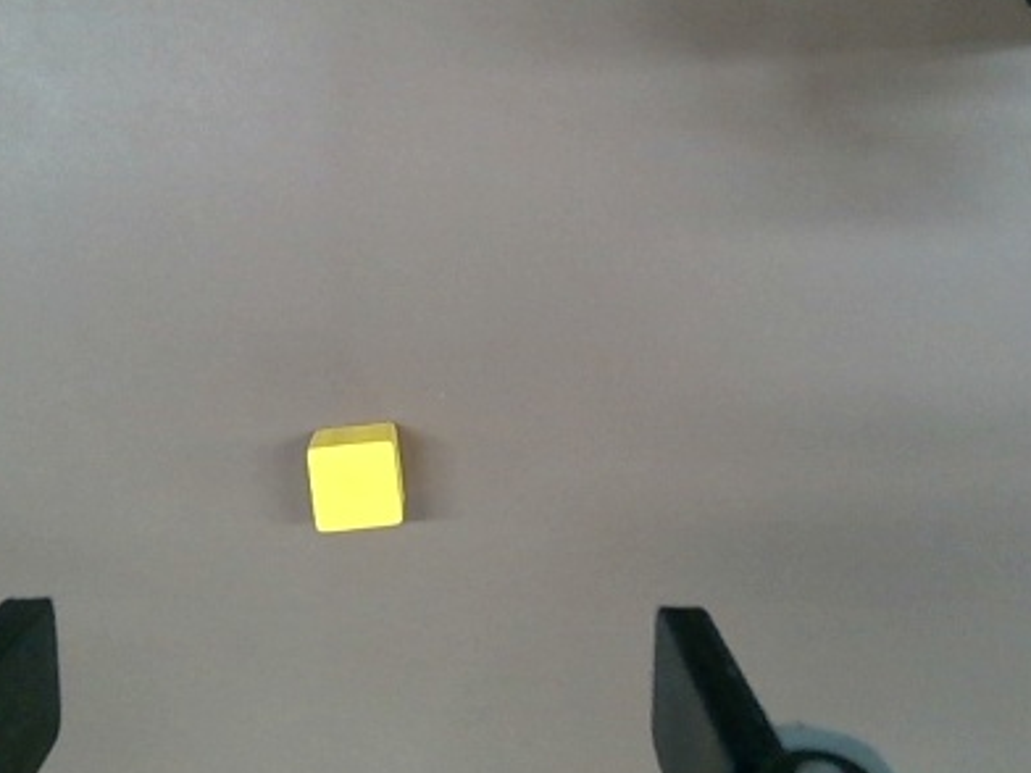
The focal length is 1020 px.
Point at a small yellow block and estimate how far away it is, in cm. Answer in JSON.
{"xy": [353, 479], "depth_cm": 57.5}
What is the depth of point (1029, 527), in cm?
61.9
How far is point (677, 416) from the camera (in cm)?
62.0
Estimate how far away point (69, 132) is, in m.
0.615
